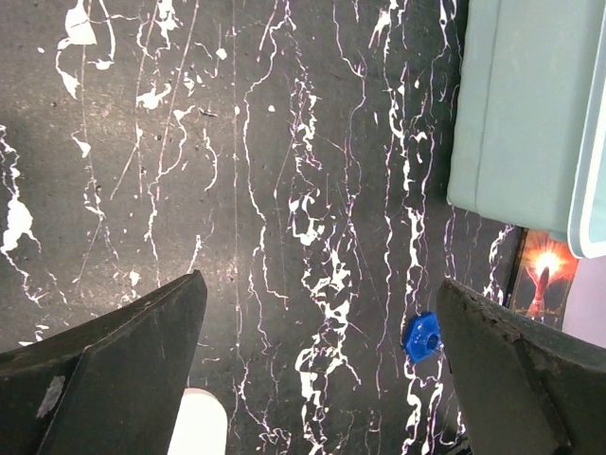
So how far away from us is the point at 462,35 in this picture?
Roughly 393 mm.
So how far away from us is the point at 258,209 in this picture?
Roughly 302 mm.
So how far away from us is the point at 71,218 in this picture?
Roughly 237 mm.
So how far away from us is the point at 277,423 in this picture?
Roughly 350 mm.
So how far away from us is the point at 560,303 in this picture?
Roughly 609 mm.
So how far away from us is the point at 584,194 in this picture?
Roughly 286 mm.
